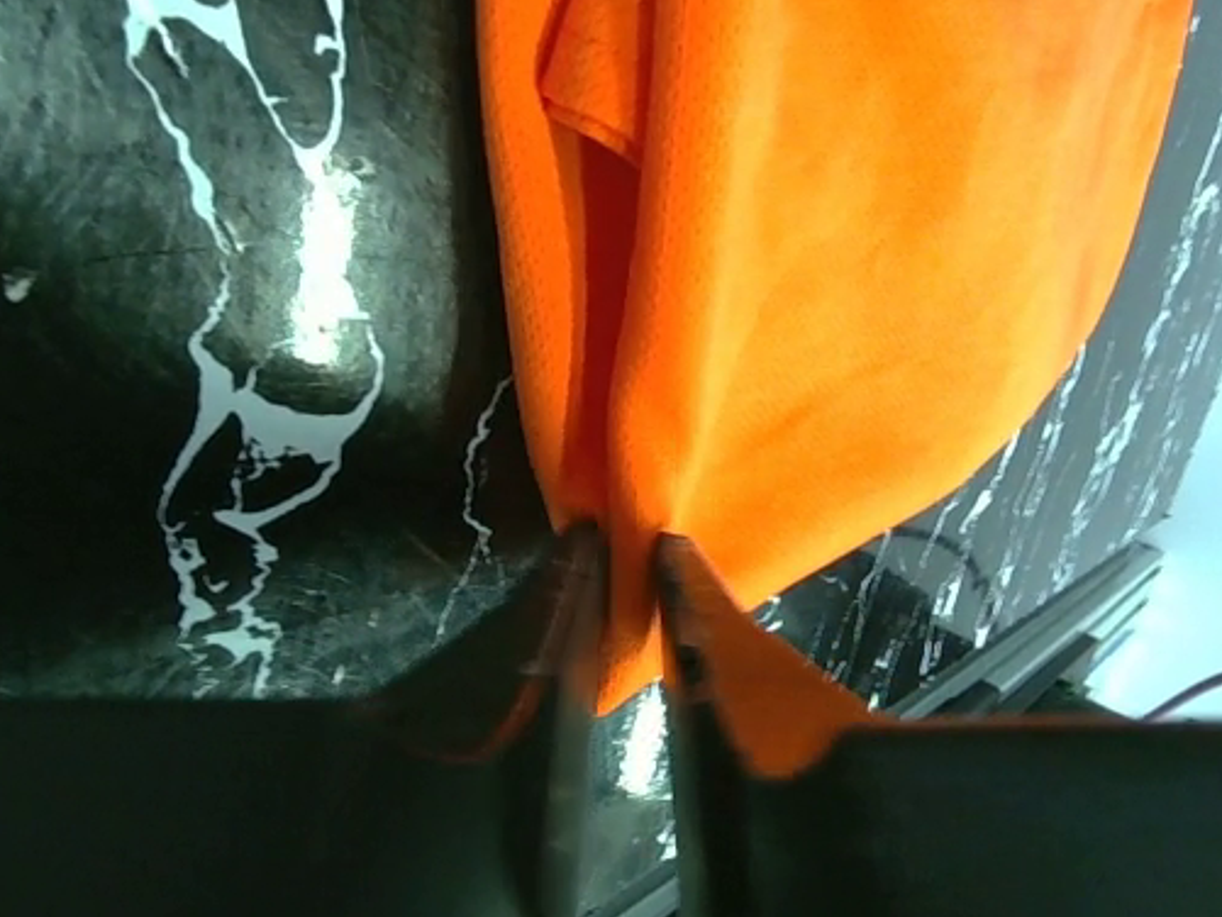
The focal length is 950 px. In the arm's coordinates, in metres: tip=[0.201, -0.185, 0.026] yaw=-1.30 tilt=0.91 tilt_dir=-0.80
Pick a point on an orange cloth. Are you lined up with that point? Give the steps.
Orange cloth: pixel (828, 98)
Spot straight below the gripper: (628, 561)
Error right in the image ≈ 0.043 m
Error up in the image ≈ 0.066 m
Image right, in the arm's axes = (cos(yaw), sin(yaw)) = (cos(-1.30), sin(-1.30)) = (0.267, -0.964)
Image up, in the arm's axes = (-sin(yaw), cos(yaw)) = (0.964, 0.267)
Move = error right × image right + error up × image up = 0.043 × (0.267, -0.964) + 0.066 × (0.964, 0.267) = (0.075, -0.024) m
New position = tip + move = (0.201, -0.185) + (0.075, -0.024) = (0.276, -0.209) m
Length of the move = √(0.075² + (-0.024)²) = 0.079 m
Lined up (within 0.02 m)? 0.079 ≥ 0.02, so no
